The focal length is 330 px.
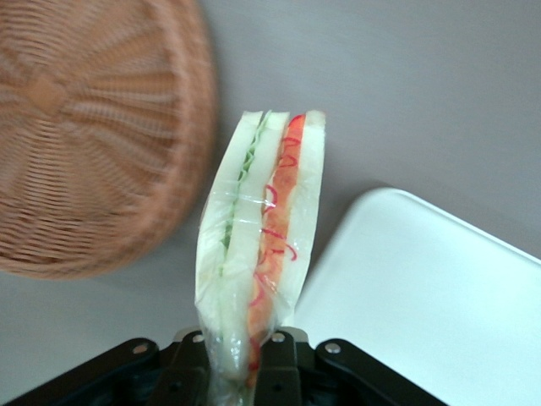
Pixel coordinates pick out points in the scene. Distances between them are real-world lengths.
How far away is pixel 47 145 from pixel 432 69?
1.063 feet

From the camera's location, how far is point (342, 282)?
0.312m

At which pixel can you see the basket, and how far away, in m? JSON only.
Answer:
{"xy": [93, 135], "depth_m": 0.275}

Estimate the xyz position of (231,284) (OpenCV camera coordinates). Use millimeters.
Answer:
(-16, 29, 122)

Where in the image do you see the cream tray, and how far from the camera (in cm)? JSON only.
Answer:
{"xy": [423, 288], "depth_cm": 30.7}

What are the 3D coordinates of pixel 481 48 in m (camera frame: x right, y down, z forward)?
(0.158, -0.121, 0.248)

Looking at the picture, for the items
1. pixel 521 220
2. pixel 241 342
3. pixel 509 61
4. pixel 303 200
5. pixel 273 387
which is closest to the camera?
pixel 273 387

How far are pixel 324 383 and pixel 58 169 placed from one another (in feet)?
0.944

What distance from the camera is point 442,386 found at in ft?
1.108

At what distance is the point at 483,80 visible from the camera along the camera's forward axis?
254mm

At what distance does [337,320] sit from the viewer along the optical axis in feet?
1.066

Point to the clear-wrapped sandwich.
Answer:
(258,237)

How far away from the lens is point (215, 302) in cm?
12.0

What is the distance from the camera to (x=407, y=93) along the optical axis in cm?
26.0

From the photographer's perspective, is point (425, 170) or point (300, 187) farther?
point (425, 170)

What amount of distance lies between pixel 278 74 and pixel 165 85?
9.0 cm

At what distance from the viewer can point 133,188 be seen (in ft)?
0.932

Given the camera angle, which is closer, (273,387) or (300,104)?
(273,387)

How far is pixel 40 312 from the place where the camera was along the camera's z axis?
13.70 inches

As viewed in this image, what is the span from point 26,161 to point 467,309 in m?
0.425
